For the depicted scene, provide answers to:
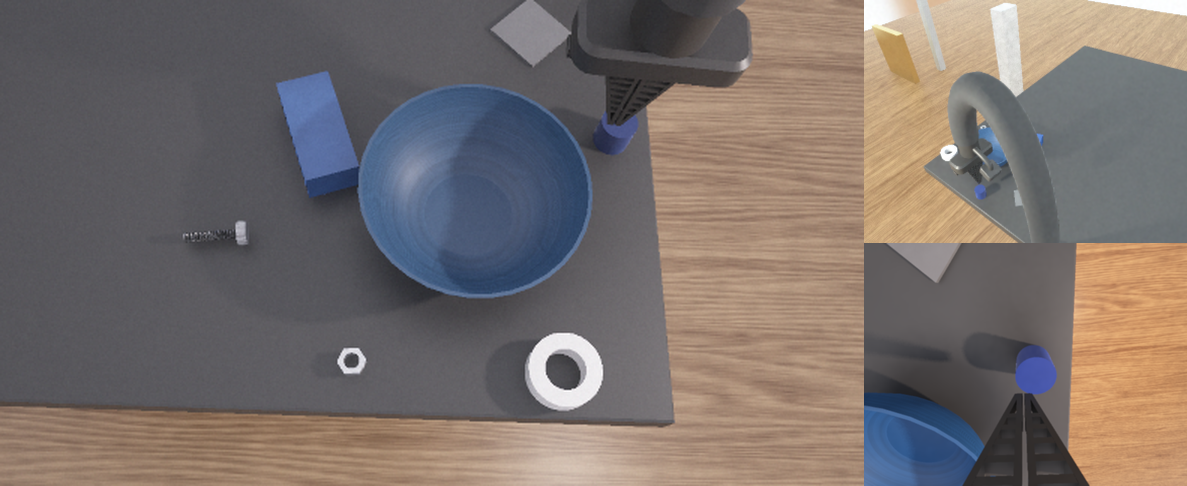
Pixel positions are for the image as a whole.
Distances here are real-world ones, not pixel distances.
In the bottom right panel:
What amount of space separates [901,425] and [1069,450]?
1613 millimetres

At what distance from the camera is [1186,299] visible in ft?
3.350

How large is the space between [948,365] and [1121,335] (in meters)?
1.205

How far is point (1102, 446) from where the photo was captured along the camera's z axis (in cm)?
150.3

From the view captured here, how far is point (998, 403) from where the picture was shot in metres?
0.169

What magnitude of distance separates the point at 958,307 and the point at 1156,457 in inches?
85.33

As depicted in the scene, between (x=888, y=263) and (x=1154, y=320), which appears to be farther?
(x=1154, y=320)

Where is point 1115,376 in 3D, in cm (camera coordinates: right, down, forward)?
(66.9, 9.2, 122.4)

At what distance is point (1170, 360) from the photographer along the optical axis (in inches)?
46.53

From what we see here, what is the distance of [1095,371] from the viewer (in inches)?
47.31

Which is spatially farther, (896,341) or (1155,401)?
(1155,401)

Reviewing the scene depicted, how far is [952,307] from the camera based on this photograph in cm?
13.2

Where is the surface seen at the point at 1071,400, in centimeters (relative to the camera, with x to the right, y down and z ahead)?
(36.6, 28.1, 129.7)

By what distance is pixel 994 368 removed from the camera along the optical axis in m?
0.154

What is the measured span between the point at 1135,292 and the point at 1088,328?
0.328m

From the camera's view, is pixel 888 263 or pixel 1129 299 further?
pixel 1129 299

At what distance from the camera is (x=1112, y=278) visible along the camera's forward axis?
96.7cm
